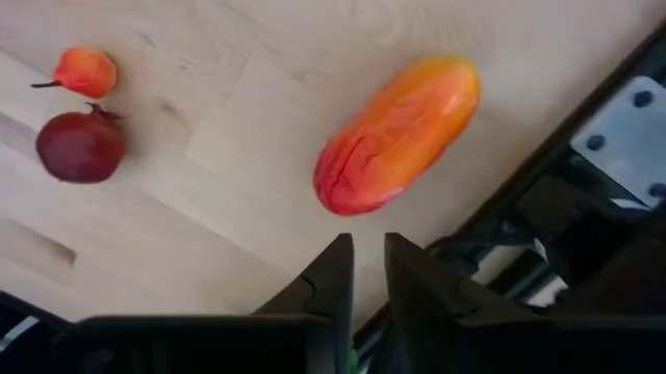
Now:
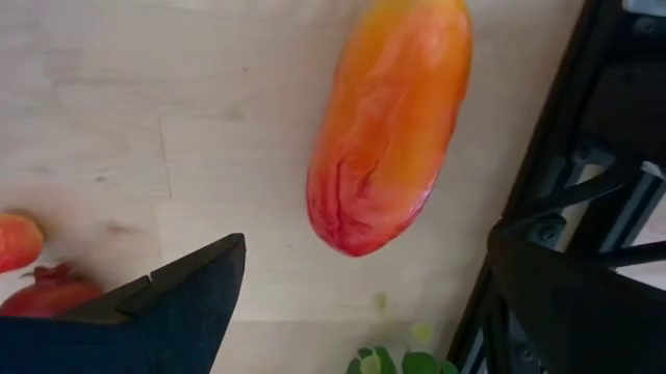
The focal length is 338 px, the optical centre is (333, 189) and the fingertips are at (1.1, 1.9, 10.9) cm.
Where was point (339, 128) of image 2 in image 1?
[371, 118]
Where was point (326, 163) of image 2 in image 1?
[351, 134]
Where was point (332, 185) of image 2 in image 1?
[347, 150]
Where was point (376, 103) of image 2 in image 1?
[401, 114]
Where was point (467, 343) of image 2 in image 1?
[366, 336]
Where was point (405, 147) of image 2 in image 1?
[404, 150]
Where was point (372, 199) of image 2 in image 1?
[365, 175]
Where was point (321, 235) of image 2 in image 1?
[316, 184]
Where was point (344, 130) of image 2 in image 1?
[373, 121]
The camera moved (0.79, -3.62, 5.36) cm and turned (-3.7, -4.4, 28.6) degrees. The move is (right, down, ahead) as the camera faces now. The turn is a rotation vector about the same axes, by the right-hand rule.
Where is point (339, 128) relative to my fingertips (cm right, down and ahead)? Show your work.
In image 1: (371, 118)
Lens distortion: small
Corrected for the turn = (371, 118) rotated by (3.7, 4.4, -28.6) degrees = (352, 79)
Disparity in y = 79 - 128 = -49 px
Pixels from centre = 79 - 189 = -110 px
Depth = (focal length * move down - pixels from centre * move ahead) / disparity = (338 * (-3.62) - (-110) * 5.36) / (-49) = (-1223.56 - (-589.6)) / (-49) = -633.96 / (-49) = 12.9 cm
Right of the camera = (x - centre x) * depth / focal length = (339 - 333) * 12.9 / 338 = 0.2 cm
Down from the camera = (y - centre y) * depth / focal length = (128 - 189) * 12.9 / 338 = -2.3 cm
Offset = (right, down, depth) - fingertips = (0.2, -2.3, 12.9) - (1.1, 1.9, 10.9) = (-0.9, -4.2, 2.0) cm
Would closing now pinch that exact spot? no
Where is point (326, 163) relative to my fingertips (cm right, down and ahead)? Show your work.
In image 1: (351, 134)
Lens distortion: small
Corrected for the turn = (351, 134) rotated by (3.7, 4.4, -28.6) degrees = (342, 104)
Disparity in y = 104 - 163 = -59 px
Pixels from centre = 104 - 189 = -85 px
Depth = (focal length * move down - pixels from centre * move ahead) / disparity = (338 * (-3.62) - (-85) * 5.36) / (-59) = (-1223.56 - (-455.6)) / (-59) = -767.96 / (-59) = 13.0 cm
Right of the camera = (x - centre x) * depth / focal length = (326 - 333) * 13.0 / 338 = -0.3 cm
Down from the camera = (y - centre y) * depth / focal length = (163 - 189) * 13.0 / 338 = -1.0 cm
Offset = (right, down, depth) - fingertips = (-0.3, -1.0, 13.0) - (1.1, 1.9, 10.9) = (-1.4, -2.9, 2.1) cm
Would closing now pinch that exact spot? no
